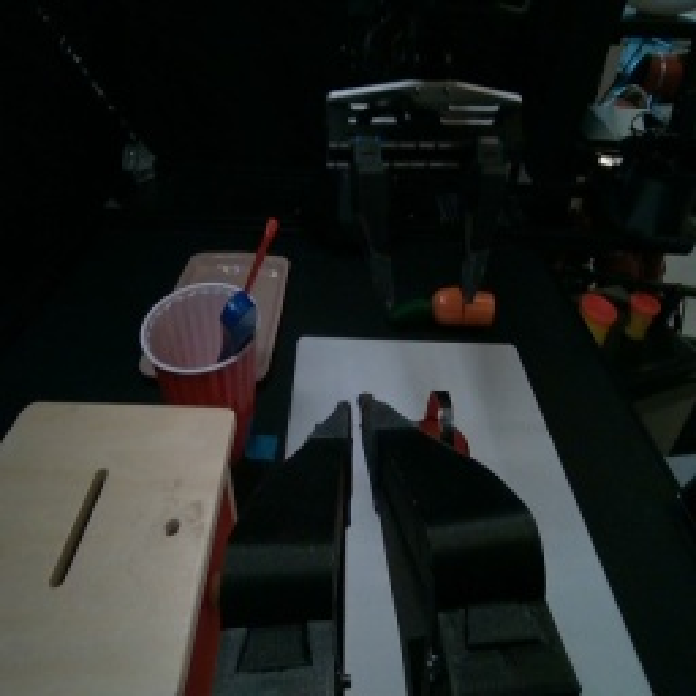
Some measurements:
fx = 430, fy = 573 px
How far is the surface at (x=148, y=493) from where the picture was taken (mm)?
I'd say 242 mm.
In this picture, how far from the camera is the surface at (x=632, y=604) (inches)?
Around 13.0 in.
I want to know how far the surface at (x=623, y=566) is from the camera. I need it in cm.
I'd say 34.9 cm.
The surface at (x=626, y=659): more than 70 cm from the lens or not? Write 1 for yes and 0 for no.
0
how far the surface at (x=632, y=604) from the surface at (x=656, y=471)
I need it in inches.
It's about 5.0 in.
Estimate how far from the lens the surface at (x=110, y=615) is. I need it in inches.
8.0 in from the camera.
